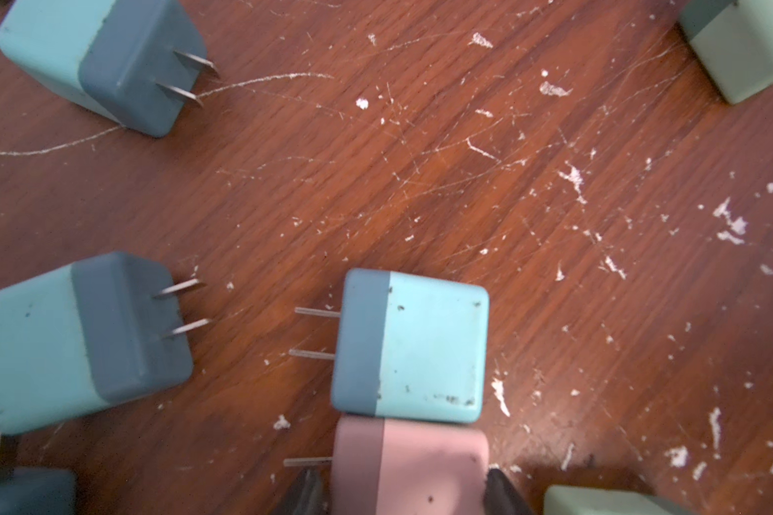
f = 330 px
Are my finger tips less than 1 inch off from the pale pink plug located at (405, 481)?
yes
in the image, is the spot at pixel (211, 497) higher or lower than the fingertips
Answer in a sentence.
The spot at pixel (211, 497) is lower in the image.
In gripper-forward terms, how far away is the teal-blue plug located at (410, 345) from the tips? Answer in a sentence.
The gripper's remaining advance to be level with the teal-blue plug located at (410, 345) is 0.7 inches.
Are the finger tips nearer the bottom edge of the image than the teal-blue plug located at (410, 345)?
Yes.
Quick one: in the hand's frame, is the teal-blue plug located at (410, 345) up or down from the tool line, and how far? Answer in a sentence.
For the arm to point straight at the teal-blue plug located at (410, 345), its up/down shift in the gripper's frame is 1.2 inches up.
